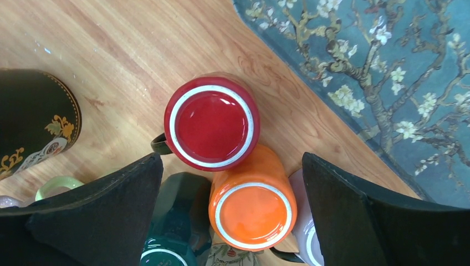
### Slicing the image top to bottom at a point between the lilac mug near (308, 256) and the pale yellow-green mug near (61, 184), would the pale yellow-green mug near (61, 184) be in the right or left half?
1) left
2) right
1

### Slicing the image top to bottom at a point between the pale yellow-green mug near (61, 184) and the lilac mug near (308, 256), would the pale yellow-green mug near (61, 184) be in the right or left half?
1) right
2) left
2

